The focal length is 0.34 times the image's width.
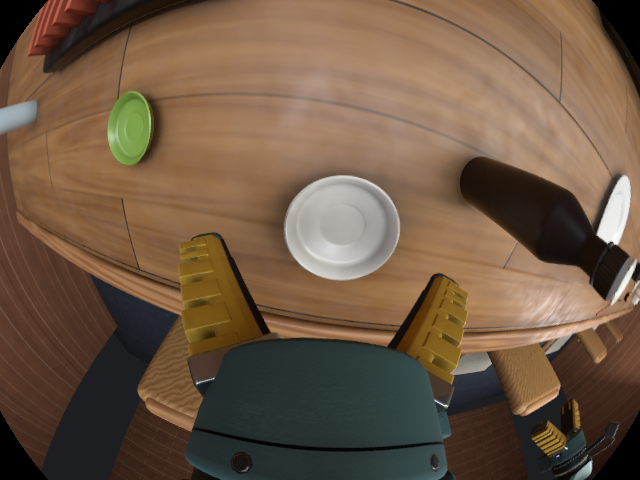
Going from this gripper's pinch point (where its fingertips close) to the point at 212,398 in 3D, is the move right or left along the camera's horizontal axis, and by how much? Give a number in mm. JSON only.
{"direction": "left", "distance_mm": 28}

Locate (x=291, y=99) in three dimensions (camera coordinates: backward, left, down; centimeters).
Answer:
(-16.8, 2.6, -12.7)

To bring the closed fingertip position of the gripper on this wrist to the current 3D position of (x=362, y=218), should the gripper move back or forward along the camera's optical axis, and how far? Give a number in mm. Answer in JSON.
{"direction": "forward", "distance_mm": 97}

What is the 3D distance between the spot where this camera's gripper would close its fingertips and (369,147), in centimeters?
13.3

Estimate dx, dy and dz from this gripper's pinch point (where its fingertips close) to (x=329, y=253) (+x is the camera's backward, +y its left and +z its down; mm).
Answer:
(-115, -6, -6)

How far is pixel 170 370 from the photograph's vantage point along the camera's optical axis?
41.9 centimetres

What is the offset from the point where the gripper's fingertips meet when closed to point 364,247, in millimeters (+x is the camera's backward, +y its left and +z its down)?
(-109, -43, -13)

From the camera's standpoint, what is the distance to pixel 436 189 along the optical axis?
199mm

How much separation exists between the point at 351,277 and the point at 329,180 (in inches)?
4.10

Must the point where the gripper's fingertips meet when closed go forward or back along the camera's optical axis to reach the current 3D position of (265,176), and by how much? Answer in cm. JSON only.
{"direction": "forward", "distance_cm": 8.8}

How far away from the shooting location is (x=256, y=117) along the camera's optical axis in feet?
0.58

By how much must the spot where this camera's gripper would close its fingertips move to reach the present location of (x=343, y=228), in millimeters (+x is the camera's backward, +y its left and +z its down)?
(-103, -20, -32)

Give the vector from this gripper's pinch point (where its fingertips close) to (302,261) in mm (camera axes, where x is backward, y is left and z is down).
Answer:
(-105, 22, 1)

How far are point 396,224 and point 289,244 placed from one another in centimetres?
10.4

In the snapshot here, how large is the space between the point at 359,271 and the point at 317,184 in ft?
0.33

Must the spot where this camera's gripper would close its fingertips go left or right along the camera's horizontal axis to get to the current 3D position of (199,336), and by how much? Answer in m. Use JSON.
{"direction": "left", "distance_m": 0.041}

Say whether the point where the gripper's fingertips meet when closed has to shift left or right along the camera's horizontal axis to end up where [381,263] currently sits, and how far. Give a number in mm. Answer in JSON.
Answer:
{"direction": "right", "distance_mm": 58}

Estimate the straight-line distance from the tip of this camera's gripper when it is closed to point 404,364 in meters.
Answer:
0.08

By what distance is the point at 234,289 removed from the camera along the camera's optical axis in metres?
0.07

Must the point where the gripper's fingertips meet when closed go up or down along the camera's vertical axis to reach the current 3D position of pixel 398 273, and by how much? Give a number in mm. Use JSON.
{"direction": "down", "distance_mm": 20}
